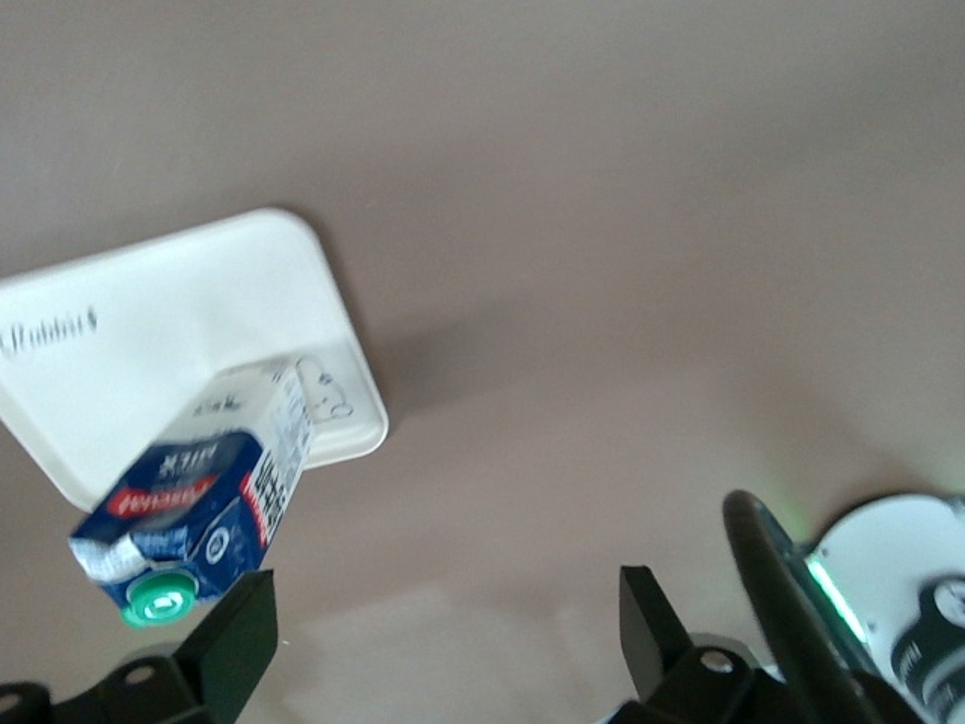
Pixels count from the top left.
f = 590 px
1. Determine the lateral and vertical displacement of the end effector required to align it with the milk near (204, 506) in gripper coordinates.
Left: 13.6 cm, then down: 3.1 cm
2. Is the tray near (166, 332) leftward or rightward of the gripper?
Left
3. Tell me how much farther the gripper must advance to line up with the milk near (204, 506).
Approx. 14.0 cm
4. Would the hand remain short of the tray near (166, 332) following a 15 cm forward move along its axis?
Yes
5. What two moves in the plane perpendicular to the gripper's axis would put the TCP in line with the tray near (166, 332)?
Left: 23.4 cm, then up: 5.1 cm
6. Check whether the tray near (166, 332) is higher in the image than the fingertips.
Yes
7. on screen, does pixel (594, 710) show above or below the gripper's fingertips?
Below
